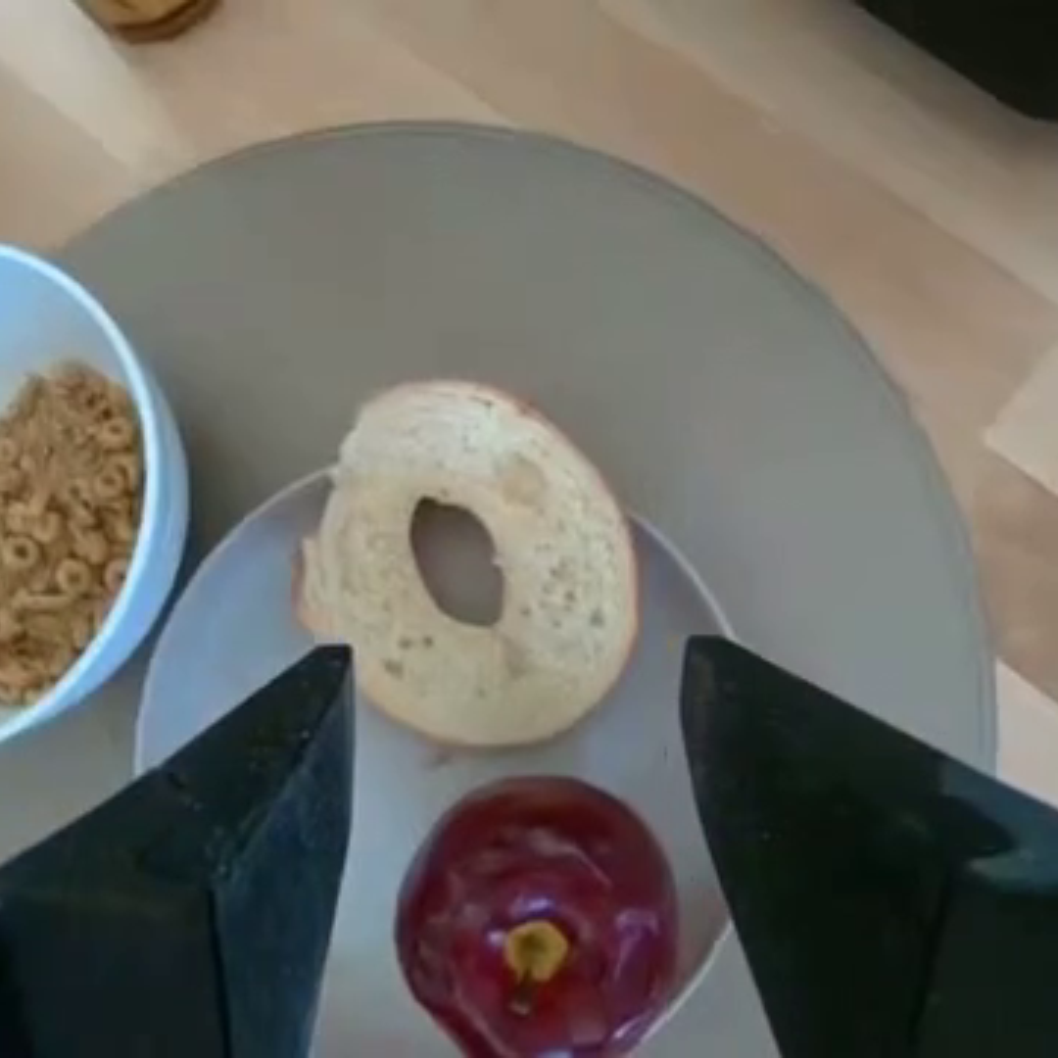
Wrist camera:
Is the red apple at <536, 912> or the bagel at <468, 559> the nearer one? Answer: red apple
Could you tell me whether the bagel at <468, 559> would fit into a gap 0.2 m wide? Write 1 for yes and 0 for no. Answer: 1
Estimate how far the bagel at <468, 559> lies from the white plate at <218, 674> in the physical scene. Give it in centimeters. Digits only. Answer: 8.9
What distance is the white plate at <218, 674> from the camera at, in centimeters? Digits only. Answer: 30.1
